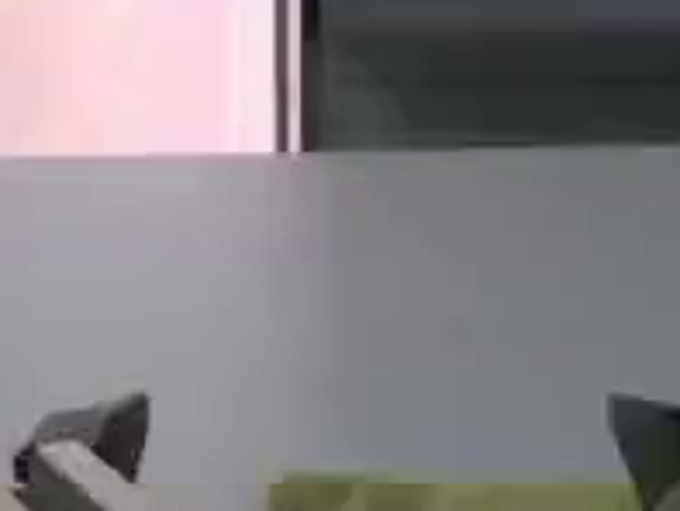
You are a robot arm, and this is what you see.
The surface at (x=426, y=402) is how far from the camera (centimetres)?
37.2 centimetres
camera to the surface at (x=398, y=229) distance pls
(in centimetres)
48.3 centimetres
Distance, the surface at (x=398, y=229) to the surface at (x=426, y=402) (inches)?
4.9 inches
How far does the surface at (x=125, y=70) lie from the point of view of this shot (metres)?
1.675 metres
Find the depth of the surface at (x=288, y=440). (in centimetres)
35.4 centimetres
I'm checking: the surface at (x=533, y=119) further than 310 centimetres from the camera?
no
